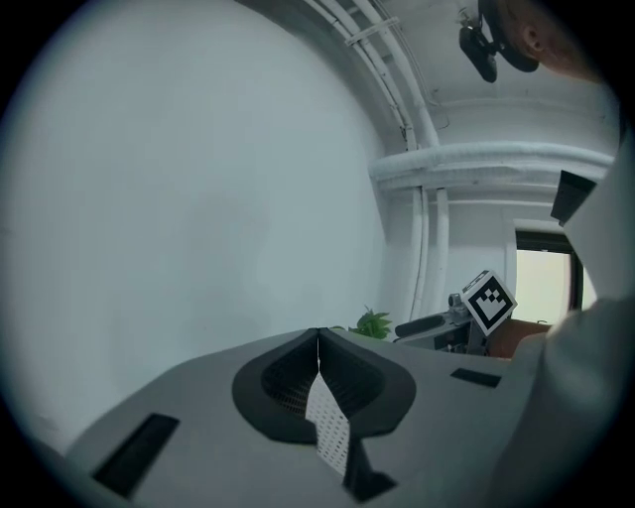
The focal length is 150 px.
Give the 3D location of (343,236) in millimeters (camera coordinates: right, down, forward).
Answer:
(160, -116, 837)

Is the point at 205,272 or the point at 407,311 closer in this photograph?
the point at 205,272

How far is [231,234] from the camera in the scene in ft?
1.389

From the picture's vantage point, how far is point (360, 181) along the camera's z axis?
955mm

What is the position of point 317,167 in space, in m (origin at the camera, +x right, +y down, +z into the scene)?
(0.006, -0.432, 0.656)

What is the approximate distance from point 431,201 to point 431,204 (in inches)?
1.30

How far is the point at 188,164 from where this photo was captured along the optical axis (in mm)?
304

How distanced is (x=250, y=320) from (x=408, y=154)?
131.0cm

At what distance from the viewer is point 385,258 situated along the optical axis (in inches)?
52.10

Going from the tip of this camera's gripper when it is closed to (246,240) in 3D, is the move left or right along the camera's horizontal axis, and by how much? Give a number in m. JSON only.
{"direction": "left", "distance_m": 0.232}

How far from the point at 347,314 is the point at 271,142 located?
0.997m

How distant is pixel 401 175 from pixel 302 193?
0.881 metres

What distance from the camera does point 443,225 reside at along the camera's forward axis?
87.7 cm

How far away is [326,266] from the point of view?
29.49 inches

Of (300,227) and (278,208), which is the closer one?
(278,208)

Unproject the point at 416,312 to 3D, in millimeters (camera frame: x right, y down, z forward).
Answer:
(711, 391, 910)

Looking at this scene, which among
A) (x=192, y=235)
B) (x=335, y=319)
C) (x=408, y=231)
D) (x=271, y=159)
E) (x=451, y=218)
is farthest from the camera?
(x=408, y=231)

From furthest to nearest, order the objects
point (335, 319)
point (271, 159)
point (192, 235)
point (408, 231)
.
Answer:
point (408, 231), point (335, 319), point (271, 159), point (192, 235)

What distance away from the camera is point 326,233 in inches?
28.86

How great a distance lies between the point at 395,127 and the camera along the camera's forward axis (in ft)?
4.169

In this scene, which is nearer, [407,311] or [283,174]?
[283,174]

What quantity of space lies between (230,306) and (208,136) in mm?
540

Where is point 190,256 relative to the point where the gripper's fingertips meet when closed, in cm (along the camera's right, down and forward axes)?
(-35.2, -5.5, 23.4)

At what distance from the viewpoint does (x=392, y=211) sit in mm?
1360

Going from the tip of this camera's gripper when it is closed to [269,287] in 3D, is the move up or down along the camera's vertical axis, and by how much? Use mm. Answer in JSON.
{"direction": "down", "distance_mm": 58}

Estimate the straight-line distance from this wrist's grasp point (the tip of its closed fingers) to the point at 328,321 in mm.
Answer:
752

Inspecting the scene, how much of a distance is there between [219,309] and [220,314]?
17 millimetres
